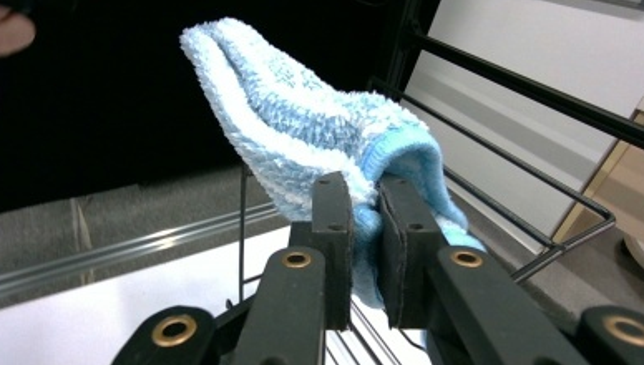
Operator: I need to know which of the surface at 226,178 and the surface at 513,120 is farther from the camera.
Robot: the surface at 226,178
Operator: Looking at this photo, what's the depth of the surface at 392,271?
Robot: 8.2 cm
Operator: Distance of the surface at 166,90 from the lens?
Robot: 119.5 cm
